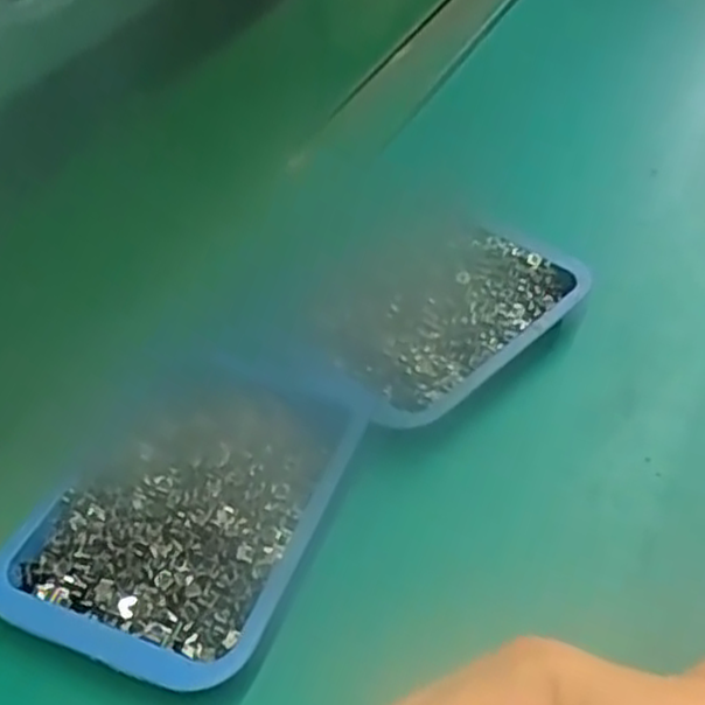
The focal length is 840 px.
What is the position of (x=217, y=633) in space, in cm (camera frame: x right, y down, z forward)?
(-5.2, 10.8, 32.2)

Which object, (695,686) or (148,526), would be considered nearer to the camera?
(695,686)

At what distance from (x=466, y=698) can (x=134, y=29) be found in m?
0.978

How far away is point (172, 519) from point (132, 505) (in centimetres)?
1.9

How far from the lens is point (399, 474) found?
37.4cm

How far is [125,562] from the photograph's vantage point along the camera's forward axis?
0.337 m

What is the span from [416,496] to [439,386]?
59 mm

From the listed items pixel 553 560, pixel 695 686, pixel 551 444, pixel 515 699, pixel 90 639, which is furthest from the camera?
pixel 551 444

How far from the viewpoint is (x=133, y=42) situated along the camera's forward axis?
1.021m

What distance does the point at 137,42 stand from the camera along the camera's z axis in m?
1.024

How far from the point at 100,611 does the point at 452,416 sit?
177mm

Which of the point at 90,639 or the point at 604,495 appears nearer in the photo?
the point at 90,639

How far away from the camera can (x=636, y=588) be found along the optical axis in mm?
348

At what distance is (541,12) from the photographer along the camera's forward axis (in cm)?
74.9

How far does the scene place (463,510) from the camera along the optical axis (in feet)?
1.204

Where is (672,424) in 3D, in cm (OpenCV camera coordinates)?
(15.5, 3.5, 40.7)

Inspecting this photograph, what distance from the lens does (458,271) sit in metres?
0.440

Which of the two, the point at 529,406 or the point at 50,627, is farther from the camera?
the point at 529,406

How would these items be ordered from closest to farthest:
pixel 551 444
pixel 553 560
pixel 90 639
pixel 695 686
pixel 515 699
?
1. pixel 515 699
2. pixel 695 686
3. pixel 90 639
4. pixel 553 560
5. pixel 551 444

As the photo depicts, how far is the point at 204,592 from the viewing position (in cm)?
32.9

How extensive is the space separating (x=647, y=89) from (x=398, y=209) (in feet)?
1.157

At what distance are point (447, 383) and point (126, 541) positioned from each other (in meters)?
0.163

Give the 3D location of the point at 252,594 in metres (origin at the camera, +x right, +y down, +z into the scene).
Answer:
(-0.039, 0.096, 0.332)
